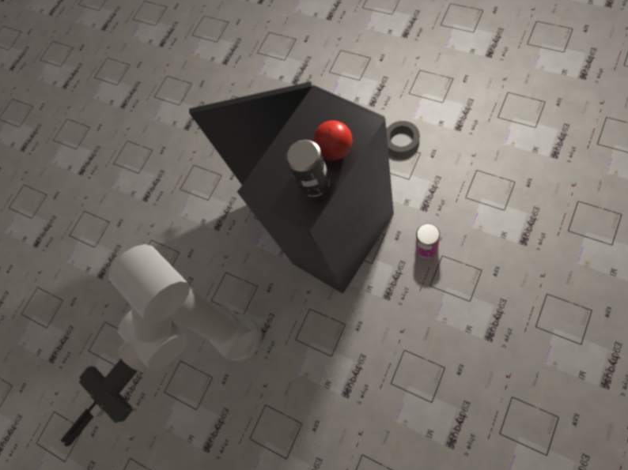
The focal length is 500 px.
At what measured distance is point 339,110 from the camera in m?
1.083

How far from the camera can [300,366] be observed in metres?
1.441

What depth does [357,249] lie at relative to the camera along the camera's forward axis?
1.385 metres

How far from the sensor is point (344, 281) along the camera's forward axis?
56.36 inches

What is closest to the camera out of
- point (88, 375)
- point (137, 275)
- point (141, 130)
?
point (137, 275)

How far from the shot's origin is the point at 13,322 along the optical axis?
1.665 meters

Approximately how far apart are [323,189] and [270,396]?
71.1 centimetres

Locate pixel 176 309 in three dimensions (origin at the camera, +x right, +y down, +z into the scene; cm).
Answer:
(-27.1, 14.7, 98.2)

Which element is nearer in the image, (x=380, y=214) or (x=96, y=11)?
(x=380, y=214)

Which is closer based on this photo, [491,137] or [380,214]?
[380,214]

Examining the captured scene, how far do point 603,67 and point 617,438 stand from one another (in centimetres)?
111.6

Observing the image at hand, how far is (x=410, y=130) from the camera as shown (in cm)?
160.2

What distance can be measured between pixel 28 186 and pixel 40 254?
294 mm

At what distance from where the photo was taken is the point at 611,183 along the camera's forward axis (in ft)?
4.780

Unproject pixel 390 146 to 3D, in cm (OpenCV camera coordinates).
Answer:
(24.3, -28.1, 157.8)

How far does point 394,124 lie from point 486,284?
1.909 feet

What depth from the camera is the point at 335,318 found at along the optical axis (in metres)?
1.470
